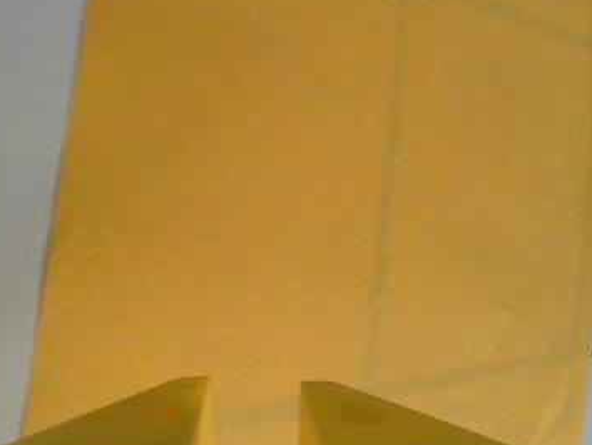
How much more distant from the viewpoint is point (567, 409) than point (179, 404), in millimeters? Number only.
146
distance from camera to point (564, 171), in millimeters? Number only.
212
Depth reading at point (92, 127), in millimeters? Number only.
107
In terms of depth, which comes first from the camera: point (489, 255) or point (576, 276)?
point (489, 255)
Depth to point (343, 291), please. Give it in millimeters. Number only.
152
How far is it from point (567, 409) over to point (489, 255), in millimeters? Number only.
75
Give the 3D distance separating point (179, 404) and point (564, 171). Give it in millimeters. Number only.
167
